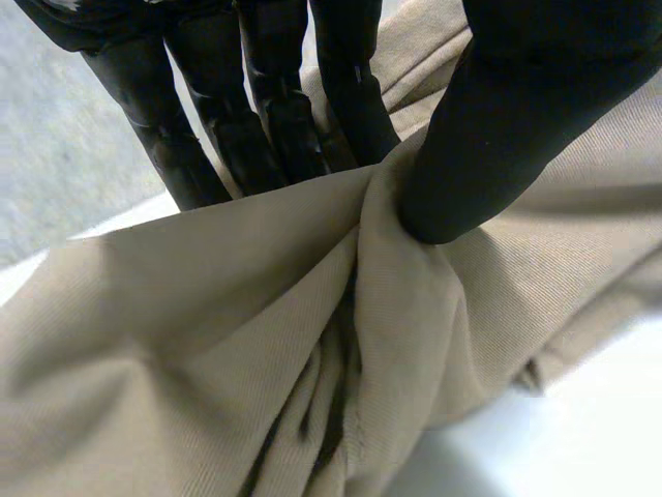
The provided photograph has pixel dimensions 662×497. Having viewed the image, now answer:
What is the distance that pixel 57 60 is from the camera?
1.660 ft

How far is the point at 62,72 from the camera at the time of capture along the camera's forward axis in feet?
1.68

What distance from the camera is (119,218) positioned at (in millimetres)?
566

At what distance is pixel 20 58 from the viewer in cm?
49.0

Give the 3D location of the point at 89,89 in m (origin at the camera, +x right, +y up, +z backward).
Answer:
(-0.319, 0.214, -0.529)

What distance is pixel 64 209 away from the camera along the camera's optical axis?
554 mm

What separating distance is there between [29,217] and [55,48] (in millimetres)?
220

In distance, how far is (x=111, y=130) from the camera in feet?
1.81

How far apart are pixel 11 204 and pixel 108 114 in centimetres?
17.1

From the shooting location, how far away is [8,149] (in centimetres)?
50.9

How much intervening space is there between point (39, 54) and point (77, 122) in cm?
8.4

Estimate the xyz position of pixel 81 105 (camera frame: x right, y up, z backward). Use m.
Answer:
(-0.330, 0.193, -0.530)

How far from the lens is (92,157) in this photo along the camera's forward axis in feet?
1.81

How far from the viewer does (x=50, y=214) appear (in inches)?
21.57

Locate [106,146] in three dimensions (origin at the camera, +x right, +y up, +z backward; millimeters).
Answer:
(-312, 145, -556)
